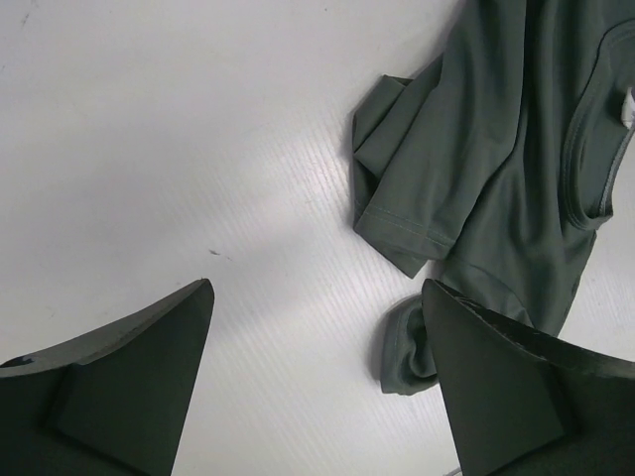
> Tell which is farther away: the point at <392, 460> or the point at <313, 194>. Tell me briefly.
The point at <392, 460>.
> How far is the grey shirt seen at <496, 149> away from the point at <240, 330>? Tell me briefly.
Best guess: 21.9 cm.
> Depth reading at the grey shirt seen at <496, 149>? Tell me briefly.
Approximately 26.1 cm.
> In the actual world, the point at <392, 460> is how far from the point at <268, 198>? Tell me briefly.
approx 24.2 cm
